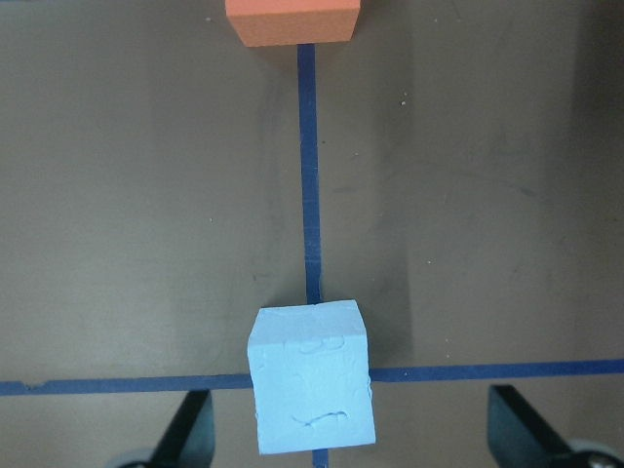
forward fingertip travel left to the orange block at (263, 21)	7.3 centimetres
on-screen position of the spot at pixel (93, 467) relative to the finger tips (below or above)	below
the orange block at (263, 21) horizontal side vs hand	left
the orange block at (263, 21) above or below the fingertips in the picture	above
